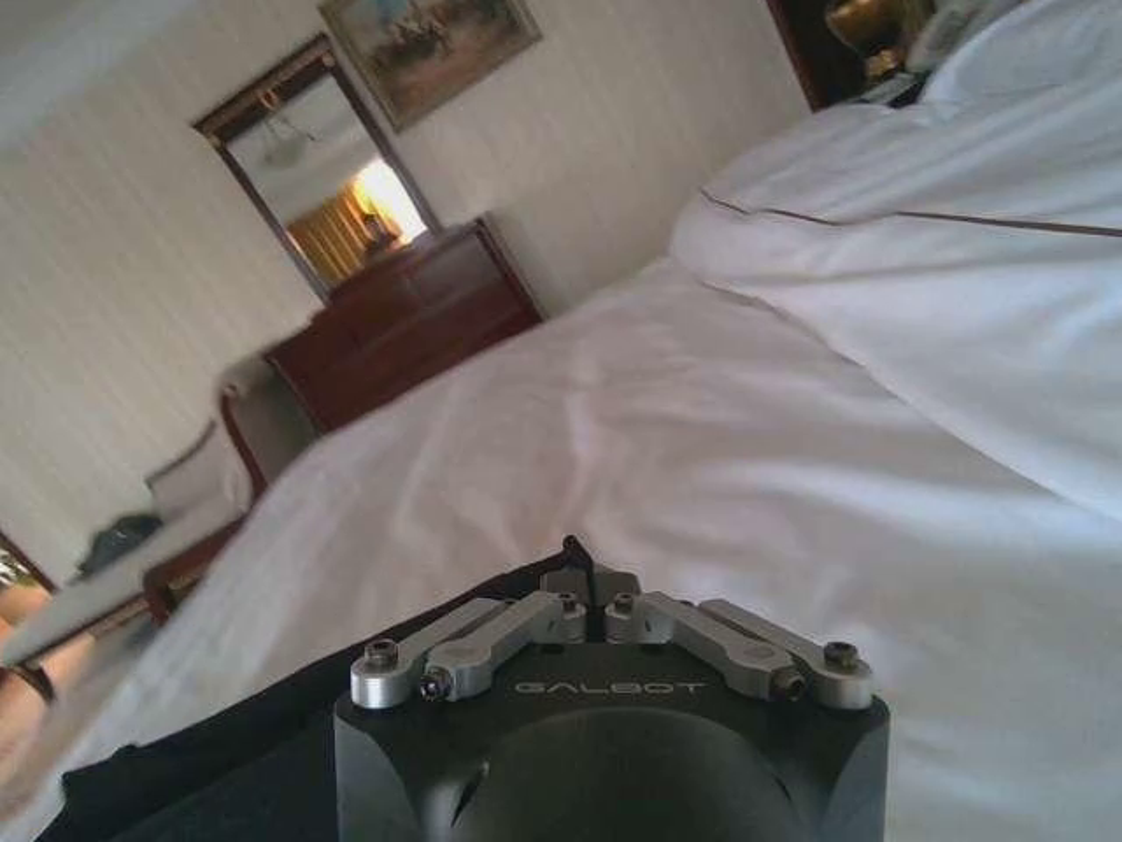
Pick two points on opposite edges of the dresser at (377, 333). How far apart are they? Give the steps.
Actual span ≈ 115.5 cm
Opposite edges: (287, 380), (510, 265)
Span in the image = √((510 - 287)² + (380 - 265)²) = 251 px
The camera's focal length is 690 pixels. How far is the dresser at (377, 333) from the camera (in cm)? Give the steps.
Distance = focal length × actual span / span in the image = 690 × 115.5 / 251 = 317.5 cm
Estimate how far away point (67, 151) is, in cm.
323.1
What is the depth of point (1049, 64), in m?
1.132
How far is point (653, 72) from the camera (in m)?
3.186
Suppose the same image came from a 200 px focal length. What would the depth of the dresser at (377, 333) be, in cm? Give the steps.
Distance = focal length × actual span / span in the image = 200 × 115.5 / 251 = 92.0 cm
